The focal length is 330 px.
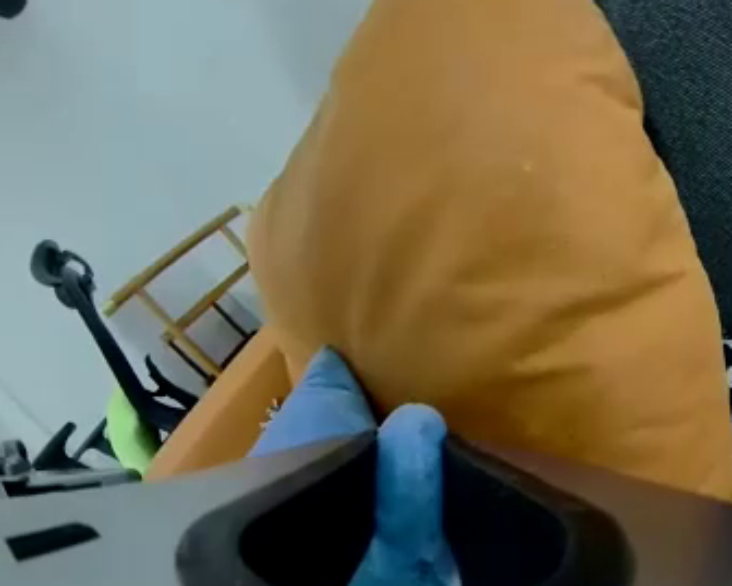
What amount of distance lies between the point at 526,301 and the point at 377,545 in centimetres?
9.9

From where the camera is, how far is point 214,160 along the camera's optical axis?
2.248 feet

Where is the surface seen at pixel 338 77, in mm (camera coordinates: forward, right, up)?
(165, -18, 120)

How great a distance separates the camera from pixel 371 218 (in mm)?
158

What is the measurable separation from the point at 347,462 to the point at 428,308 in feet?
0.246

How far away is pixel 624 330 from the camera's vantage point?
0.297ft

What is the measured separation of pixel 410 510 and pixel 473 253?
0.090 metres

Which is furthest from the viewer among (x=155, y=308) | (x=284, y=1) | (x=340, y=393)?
(x=155, y=308)

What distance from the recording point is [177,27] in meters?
0.437

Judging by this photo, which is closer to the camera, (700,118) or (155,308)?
(700,118)

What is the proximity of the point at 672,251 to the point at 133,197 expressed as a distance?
1.562m

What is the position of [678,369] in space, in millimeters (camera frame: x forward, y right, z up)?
(86, 110, -29)

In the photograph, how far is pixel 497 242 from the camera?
107 mm

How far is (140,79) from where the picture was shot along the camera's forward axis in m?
0.622

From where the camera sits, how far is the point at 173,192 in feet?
3.282

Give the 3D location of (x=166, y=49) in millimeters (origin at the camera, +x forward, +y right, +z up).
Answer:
(495, -390, 447)

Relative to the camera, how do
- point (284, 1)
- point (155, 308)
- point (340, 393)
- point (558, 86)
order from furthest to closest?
point (155, 308) > point (284, 1) > point (340, 393) > point (558, 86)

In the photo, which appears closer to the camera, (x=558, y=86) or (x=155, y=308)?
(x=558, y=86)

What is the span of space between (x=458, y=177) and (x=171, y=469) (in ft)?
1.938

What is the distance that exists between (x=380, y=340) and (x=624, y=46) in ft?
0.738

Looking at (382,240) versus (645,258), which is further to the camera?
(382,240)

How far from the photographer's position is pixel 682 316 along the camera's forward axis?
0.085m

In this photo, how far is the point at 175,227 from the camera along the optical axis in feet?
4.081
